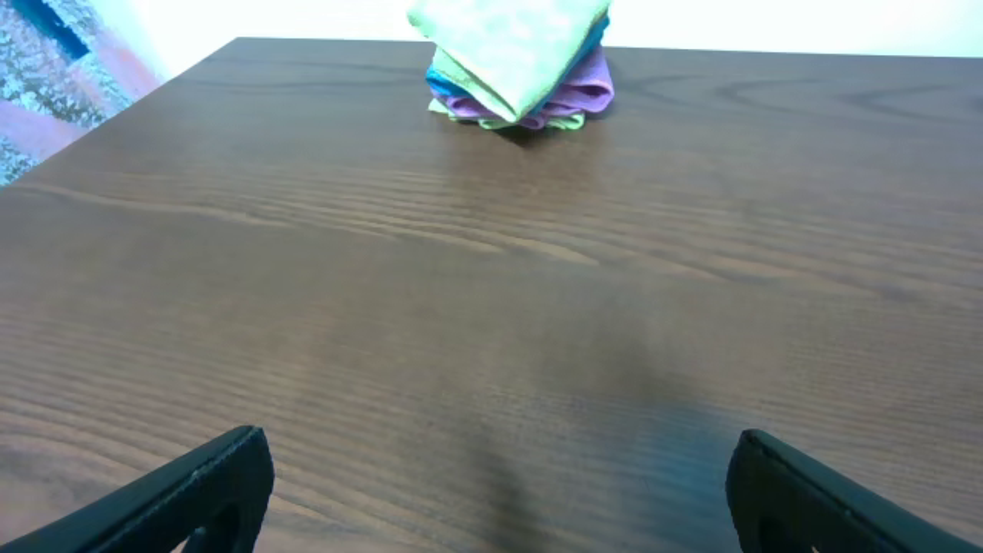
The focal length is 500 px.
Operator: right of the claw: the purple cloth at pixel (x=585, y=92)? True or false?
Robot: true
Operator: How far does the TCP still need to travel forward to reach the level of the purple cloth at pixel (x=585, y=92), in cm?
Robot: 37.6 cm from the fingertips.
